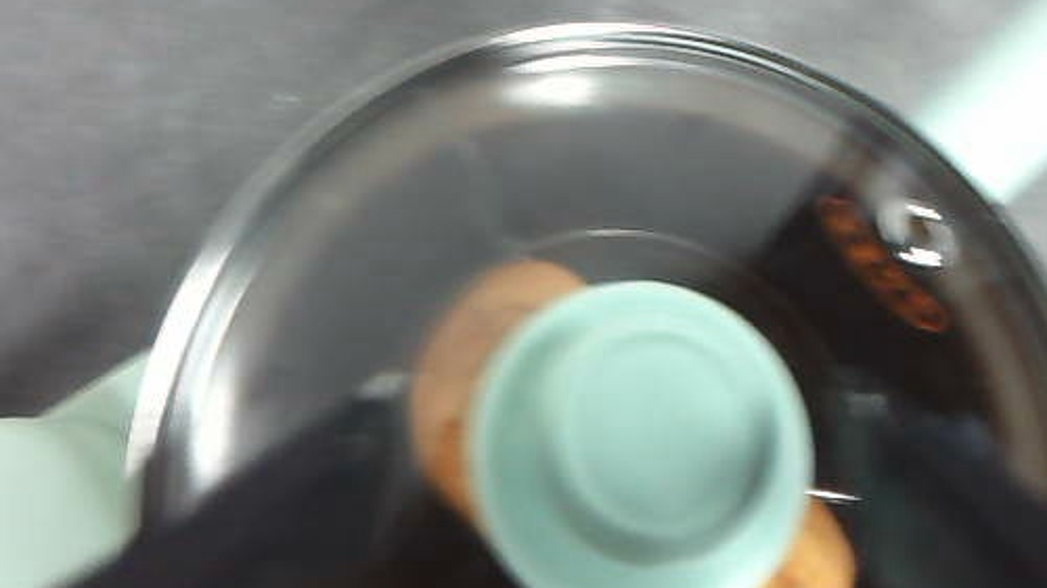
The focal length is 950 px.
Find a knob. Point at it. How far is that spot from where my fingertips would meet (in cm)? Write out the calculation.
Where the fingertips would meet: at (626, 405), depth ≈ 12.3 cm
Knob: at (643, 455), depth ≈ 11.8 cm
Forward = object depth − fingertip depth = 11.8 − 12.3 = -0.5 cm
Right of the fingertips ≈ 0.2 cm
Down from the fingertips ≈ 0.5 cm
Distance = √(forward² + right² + down²) = √((-0.5)² + 0.2² + 0.5²) = 0.7 cm
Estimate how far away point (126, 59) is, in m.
0.330
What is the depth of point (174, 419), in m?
0.157
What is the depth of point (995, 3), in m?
0.356
